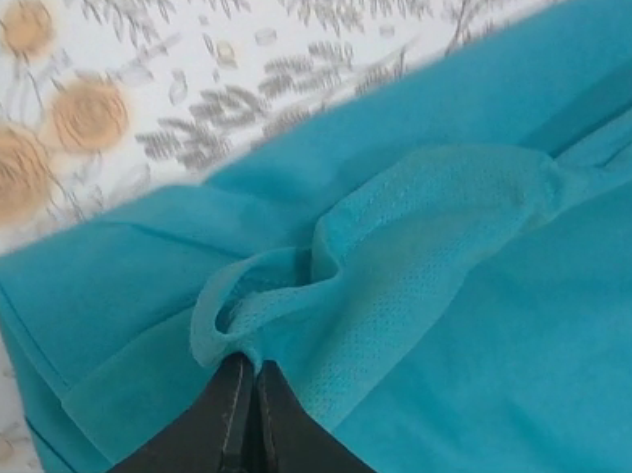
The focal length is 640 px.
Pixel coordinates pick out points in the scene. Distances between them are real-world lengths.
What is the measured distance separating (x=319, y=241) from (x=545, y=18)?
0.13m

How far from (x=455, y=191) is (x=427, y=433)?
0.304ft

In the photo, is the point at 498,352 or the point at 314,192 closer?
the point at 314,192

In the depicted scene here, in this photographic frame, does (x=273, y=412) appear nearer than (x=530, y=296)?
Yes

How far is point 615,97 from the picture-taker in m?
0.26

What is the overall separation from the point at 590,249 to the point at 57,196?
21.0 cm

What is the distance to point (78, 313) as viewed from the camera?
20.9 centimetres

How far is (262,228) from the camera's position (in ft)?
0.74

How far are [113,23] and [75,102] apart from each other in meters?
0.03

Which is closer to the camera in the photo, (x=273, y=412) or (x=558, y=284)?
(x=273, y=412)

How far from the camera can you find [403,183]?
23.4 cm

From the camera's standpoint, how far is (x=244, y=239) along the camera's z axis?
0.22 metres

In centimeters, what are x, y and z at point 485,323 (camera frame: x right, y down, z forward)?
(6.6, 3.5, 25.3)

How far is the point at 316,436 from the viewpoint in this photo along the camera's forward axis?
93 millimetres

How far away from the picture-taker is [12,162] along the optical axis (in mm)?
227

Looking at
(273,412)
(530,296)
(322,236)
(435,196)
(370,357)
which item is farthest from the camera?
(530,296)

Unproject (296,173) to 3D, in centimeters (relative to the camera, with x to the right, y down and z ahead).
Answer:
(-0.7, -2.2, 23.3)

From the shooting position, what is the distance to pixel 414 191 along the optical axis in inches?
9.24

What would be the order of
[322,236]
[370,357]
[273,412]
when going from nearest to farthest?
1. [273,412]
2. [370,357]
3. [322,236]

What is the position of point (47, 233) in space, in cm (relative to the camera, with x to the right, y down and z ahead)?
(-10.0, -0.1, 22.8)

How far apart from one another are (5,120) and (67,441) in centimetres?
12.0

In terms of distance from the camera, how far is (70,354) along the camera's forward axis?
0.671 feet
